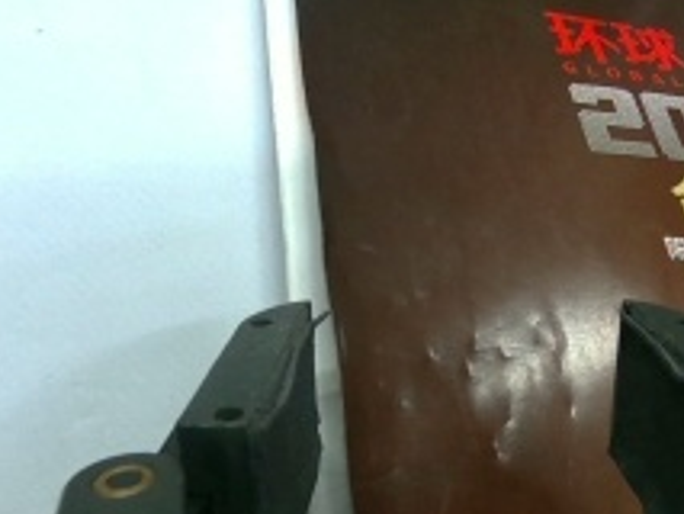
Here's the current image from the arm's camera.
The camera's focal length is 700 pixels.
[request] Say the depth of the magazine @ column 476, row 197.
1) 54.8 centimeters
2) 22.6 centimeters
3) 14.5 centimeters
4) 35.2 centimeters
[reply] 3)
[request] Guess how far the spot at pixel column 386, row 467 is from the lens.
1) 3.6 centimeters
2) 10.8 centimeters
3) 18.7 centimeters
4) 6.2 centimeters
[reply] 2)
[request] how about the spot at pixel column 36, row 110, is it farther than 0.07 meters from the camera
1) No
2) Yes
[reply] 2)
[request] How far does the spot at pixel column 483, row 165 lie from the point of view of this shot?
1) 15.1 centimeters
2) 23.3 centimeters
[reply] 1)
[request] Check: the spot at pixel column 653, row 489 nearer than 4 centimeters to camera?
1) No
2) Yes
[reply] 1)
